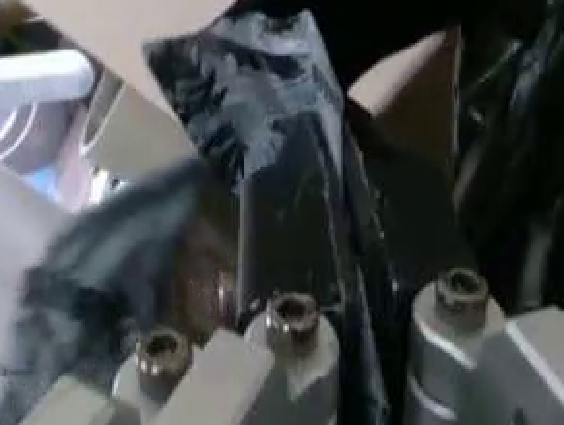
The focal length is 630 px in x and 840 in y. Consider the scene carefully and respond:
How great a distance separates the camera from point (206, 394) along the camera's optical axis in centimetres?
7.6

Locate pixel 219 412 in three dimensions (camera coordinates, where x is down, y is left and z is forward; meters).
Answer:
(0.017, 0.007, 0.074)

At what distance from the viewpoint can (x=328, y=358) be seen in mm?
91

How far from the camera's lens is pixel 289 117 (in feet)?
0.408

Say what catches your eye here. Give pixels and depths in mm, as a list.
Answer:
- bag [260,90]: 127 mm

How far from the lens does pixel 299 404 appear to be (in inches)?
3.48

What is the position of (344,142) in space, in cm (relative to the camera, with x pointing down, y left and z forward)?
(-1.0, -1.2, 12.2)

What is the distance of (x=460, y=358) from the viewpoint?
0.087 m

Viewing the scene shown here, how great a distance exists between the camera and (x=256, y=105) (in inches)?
4.98

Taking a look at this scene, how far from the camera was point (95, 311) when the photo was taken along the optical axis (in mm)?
233

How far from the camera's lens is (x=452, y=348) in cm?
8.7
